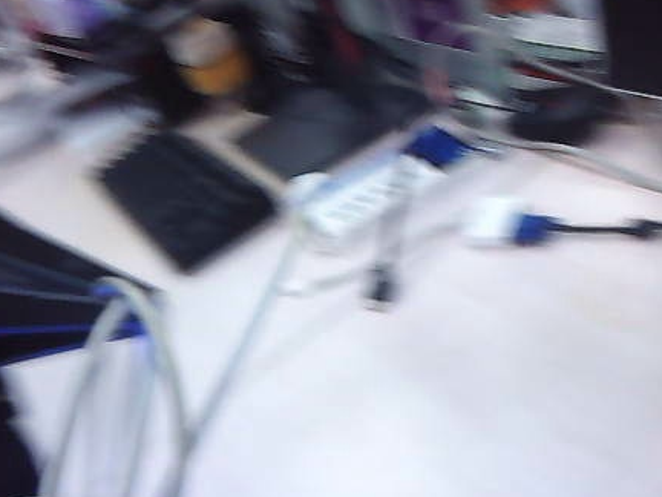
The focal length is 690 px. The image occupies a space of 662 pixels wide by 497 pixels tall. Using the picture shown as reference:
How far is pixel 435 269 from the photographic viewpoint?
0.622 m

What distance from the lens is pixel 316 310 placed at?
639 mm

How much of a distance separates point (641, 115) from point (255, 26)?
72.9 centimetres

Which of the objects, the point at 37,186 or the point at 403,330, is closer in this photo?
the point at 403,330

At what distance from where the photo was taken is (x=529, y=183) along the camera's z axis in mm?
675

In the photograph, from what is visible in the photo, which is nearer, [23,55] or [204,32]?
[204,32]

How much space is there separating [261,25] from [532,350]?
889mm

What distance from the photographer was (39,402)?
684 millimetres

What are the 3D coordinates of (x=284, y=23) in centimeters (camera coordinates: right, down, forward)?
(-7.3, -35.5, 114.6)

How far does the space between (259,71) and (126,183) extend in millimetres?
327

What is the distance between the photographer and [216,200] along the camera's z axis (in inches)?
31.97

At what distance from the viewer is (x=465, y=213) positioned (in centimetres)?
67.4

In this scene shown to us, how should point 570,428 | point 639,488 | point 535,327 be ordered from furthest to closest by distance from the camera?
point 535,327 → point 570,428 → point 639,488

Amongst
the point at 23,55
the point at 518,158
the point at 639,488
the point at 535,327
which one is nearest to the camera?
the point at 639,488

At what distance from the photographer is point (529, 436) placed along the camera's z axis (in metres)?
0.448

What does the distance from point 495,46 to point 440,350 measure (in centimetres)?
38.0

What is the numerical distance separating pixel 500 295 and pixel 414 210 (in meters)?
0.170

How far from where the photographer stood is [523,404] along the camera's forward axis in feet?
1.541

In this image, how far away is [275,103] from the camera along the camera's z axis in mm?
1062

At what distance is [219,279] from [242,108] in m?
0.454

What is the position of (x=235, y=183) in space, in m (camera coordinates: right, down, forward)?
(-0.111, -0.075, 0.828)

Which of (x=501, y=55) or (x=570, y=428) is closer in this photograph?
(x=570, y=428)

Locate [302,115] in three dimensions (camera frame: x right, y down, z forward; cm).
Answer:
(-3.8, -18.3, 98.7)
